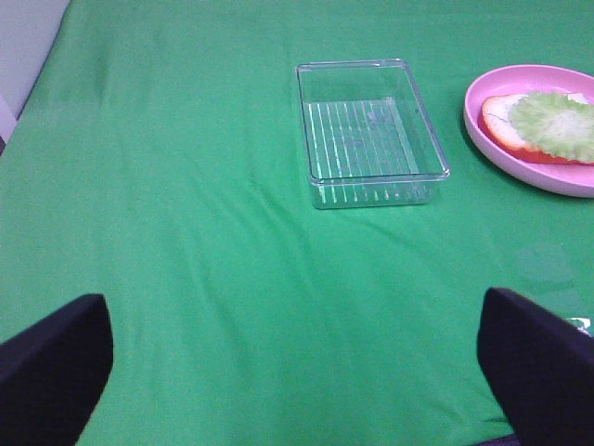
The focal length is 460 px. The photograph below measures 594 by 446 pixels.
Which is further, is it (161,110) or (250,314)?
(161,110)

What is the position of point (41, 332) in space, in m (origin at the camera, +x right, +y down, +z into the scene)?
(-0.052, 0.026, 0.094)

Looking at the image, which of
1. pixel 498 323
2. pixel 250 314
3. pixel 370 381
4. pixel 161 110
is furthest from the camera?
pixel 161 110

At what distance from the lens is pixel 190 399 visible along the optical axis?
0.35 m

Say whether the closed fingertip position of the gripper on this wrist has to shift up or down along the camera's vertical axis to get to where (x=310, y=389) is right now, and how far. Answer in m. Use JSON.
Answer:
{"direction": "down", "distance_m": 0.111}

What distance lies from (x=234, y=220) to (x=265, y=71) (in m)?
0.25

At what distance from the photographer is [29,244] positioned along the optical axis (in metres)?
0.43

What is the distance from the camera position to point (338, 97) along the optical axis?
57.4 centimetres

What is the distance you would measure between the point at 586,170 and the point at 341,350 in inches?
13.23

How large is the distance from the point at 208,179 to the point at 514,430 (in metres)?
0.42

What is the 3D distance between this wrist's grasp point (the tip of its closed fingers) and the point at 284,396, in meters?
0.26

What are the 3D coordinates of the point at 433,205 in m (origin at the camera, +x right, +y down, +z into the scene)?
(0.142, 0.003, 0.470)

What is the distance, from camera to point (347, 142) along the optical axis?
0.53 m

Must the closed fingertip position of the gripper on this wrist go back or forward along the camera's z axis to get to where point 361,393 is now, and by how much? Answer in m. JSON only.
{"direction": "forward", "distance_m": 0.231}

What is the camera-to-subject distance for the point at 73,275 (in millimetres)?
413

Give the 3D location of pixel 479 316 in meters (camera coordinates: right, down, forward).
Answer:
(0.157, 0.097, 0.393)

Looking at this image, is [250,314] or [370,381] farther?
[250,314]

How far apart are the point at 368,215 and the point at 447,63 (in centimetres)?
29.8

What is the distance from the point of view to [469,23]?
701mm

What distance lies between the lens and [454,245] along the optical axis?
439mm

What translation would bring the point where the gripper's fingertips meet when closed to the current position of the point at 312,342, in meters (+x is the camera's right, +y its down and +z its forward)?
(0.014, 0.083, 0.255)

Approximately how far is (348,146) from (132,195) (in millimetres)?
241

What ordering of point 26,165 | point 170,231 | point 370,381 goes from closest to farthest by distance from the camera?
point 370,381 < point 170,231 < point 26,165

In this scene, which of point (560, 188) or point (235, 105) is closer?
point (560, 188)

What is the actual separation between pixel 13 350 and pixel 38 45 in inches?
25.28

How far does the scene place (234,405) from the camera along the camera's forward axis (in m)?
0.34

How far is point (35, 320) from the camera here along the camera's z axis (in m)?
0.39
